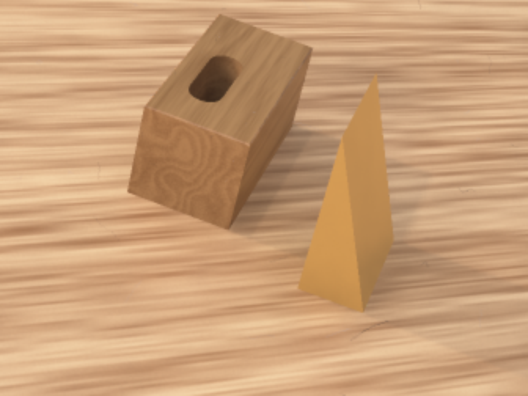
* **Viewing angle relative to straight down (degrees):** 53
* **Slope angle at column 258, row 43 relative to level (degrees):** 0
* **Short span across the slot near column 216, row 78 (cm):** 1.2
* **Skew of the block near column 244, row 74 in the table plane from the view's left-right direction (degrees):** 71
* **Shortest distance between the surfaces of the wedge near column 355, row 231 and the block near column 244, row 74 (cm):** 3.0
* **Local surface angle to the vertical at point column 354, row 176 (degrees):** 20
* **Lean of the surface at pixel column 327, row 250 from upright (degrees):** 0
